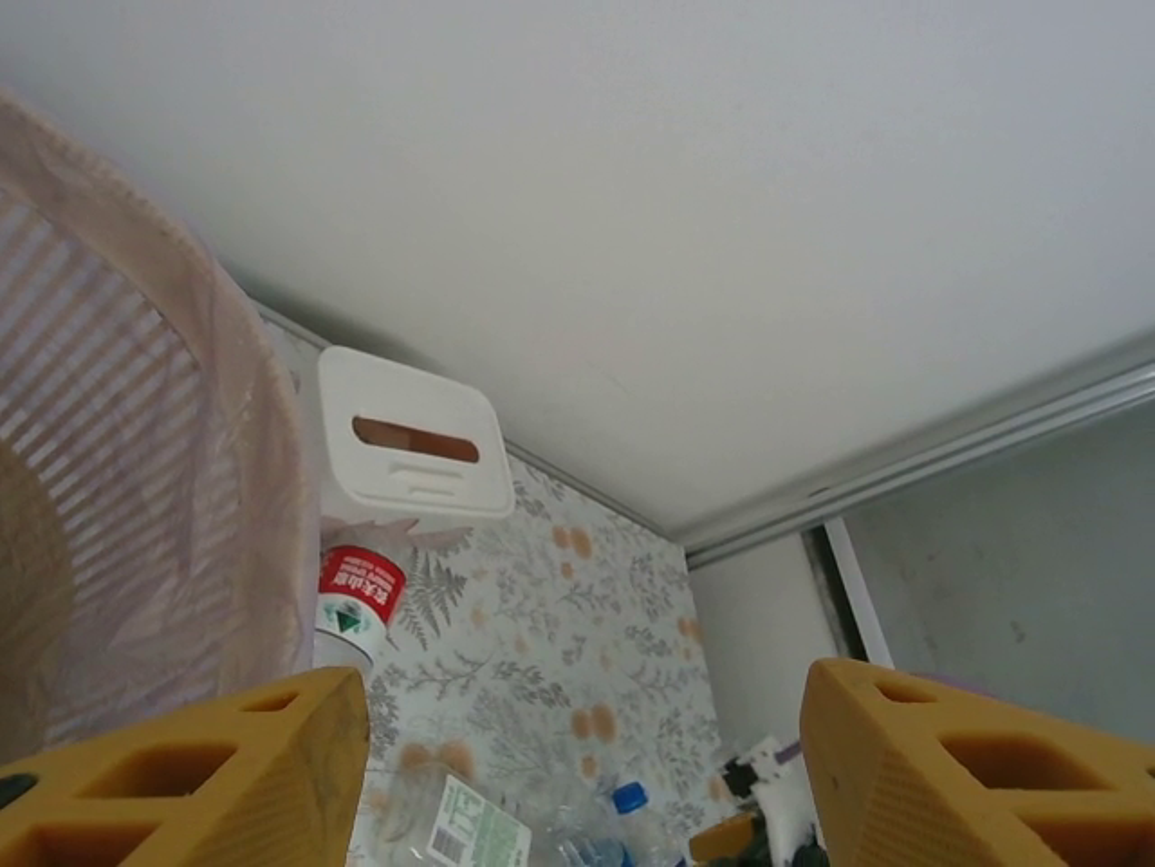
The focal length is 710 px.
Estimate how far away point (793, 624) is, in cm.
103.3
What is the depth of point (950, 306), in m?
0.763
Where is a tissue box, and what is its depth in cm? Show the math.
Location: (406, 443)
Endpoints: (396, 364), (419, 532)
Apparent span = sqrt((419 - 396)**2 + (532 - 364)**2) = 170 px
True span ~ 13.3 cm
Distance = focal length * true span / apparent span = 710 * 13.3 / 170 = 55.5 cm
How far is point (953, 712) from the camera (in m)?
0.073
